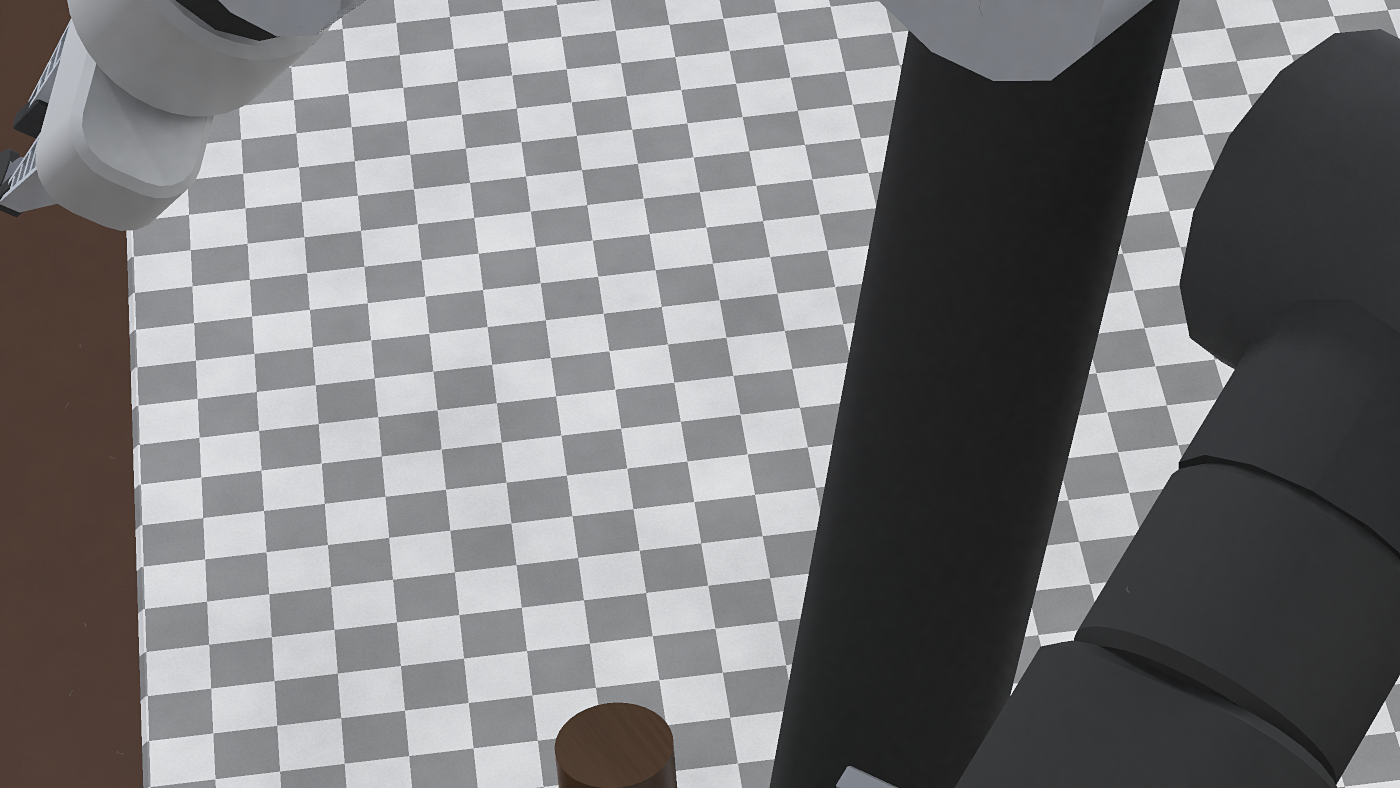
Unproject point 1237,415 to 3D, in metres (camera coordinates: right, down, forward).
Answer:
(0.115, 0.005, 0.986)

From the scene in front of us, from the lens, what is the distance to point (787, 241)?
1775 millimetres

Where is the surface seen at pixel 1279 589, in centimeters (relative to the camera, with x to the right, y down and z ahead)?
(12.1, 4.1, 96.1)

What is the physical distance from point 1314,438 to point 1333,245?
4.5cm

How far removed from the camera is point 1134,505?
1.652m

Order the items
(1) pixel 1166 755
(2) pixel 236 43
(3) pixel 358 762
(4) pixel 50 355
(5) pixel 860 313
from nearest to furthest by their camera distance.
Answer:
(1) pixel 1166 755 → (5) pixel 860 313 → (2) pixel 236 43 → (3) pixel 358 762 → (4) pixel 50 355

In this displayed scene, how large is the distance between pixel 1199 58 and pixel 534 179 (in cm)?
27.3

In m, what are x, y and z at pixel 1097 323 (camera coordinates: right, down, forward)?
(0.099, -0.018, 1.144)

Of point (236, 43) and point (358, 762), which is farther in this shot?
point (358, 762)

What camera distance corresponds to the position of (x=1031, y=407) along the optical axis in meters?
1.147

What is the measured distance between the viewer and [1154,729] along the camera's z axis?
3.138 feet

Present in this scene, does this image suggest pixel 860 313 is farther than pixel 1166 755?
Yes

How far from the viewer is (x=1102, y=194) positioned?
1.094 meters

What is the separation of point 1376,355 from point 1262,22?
90.1 cm

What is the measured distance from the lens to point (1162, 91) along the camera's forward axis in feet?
6.012

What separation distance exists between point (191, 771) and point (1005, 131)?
1.951 feet

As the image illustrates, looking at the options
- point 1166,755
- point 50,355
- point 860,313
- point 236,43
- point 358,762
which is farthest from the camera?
point 50,355

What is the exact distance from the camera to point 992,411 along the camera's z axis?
114.4cm

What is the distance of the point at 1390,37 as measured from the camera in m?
1.029

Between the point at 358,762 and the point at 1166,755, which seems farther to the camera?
the point at 358,762

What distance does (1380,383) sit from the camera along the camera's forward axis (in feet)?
3.198

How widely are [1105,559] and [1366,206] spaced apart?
0.654 meters

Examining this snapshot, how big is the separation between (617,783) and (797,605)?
48.2 cm
